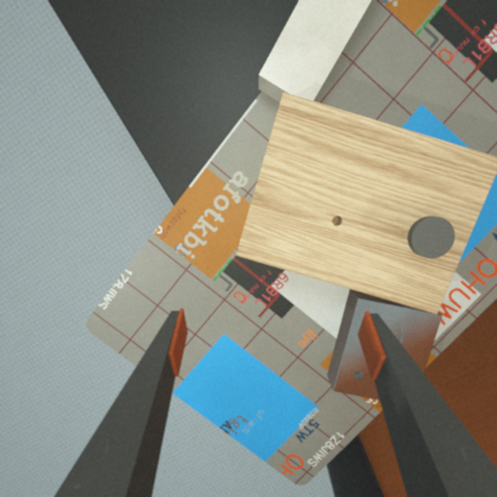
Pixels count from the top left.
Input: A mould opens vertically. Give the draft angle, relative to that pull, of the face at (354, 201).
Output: 90°.
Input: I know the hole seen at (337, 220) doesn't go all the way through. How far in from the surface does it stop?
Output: 1.3 cm.
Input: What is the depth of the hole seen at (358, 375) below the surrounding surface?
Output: 1.0 cm.
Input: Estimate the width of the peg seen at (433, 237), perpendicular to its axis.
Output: 3.7 cm.
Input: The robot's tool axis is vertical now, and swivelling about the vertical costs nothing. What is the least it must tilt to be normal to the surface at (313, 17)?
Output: 0°.
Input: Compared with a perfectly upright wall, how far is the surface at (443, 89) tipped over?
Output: 90°.
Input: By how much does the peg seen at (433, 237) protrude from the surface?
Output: 0.8 cm.
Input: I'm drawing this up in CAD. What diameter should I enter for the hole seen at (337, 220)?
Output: 0.9 cm.
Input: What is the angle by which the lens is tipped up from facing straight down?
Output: 10°.
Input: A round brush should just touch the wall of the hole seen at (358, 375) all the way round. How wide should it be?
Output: 1.0 cm.
